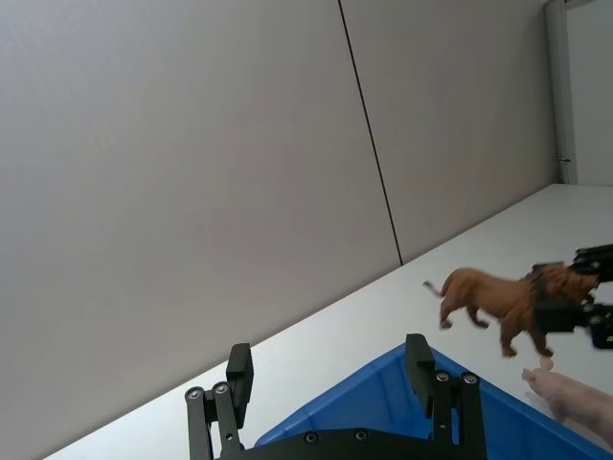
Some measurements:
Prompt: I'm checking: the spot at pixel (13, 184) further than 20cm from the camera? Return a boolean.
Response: True

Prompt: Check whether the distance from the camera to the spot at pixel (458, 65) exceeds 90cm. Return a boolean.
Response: False

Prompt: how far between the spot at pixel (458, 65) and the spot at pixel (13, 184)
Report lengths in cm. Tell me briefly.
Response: Roughly 64cm.

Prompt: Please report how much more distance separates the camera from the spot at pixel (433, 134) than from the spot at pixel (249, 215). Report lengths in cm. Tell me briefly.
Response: Around 12cm, I think.

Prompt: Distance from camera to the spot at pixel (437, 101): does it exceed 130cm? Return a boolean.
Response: False

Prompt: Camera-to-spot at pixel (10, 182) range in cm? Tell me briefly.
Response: About 39cm.

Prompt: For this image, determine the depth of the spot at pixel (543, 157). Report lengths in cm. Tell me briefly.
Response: Looks like 75cm.

